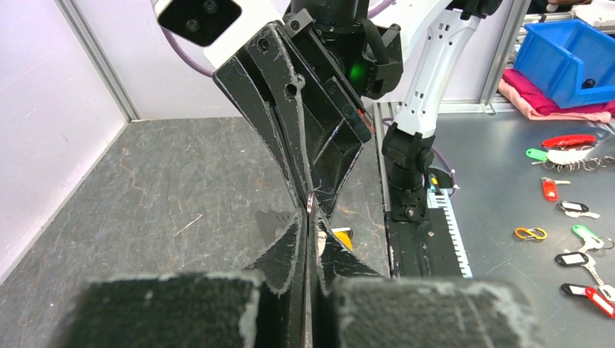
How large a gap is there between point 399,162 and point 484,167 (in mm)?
242

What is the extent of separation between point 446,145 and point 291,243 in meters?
0.720

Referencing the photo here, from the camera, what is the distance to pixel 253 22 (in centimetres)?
20.1

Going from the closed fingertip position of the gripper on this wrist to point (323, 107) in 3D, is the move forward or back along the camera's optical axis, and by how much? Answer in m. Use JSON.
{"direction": "forward", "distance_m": 0.053}

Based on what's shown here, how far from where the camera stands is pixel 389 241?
56.8cm

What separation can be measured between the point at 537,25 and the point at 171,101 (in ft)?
3.354

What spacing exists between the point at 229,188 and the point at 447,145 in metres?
0.511

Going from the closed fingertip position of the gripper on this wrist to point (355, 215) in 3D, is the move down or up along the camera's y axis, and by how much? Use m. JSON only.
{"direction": "down", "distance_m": 0.061}

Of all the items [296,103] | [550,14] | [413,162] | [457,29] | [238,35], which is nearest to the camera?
[296,103]

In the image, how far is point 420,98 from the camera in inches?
20.09

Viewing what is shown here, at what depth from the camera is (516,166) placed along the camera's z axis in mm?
669

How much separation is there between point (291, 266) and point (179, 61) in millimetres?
884

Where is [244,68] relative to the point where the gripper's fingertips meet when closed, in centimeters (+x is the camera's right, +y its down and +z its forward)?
(-4.1, -8.5, 4.5)

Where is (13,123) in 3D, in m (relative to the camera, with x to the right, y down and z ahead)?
(-0.599, -0.103, 0.622)

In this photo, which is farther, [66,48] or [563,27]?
[563,27]

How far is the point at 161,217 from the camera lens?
0.648 meters

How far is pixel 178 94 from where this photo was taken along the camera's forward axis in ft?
2.955

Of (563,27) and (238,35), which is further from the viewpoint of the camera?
(563,27)

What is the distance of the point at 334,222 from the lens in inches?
23.96

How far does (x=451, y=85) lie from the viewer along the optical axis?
0.825 meters

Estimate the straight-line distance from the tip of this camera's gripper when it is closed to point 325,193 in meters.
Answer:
0.030

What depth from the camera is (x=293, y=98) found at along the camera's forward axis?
17.7cm

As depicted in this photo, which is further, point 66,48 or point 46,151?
point 66,48

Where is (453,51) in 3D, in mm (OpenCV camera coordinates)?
(211, -184, 465)

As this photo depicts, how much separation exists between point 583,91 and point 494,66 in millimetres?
193

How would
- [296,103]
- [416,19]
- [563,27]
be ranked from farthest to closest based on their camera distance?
[563,27] > [416,19] > [296,103]

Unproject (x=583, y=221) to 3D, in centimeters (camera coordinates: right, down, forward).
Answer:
(49.0, 8.4, 56.1)
